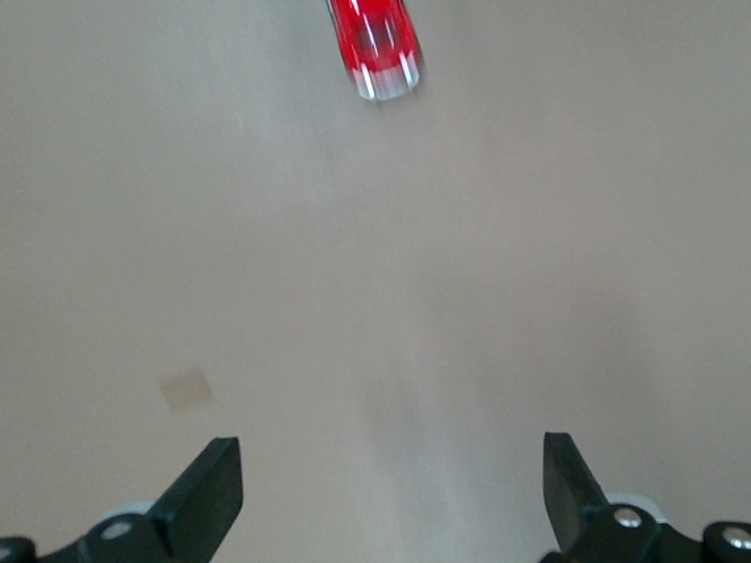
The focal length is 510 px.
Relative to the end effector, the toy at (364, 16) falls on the left.
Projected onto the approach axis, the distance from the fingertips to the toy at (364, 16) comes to 151 mm.
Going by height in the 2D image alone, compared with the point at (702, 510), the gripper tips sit higher.
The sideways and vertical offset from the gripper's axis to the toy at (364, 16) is 27 mm to the left and 187 mm up.
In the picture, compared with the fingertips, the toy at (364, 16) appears higher.
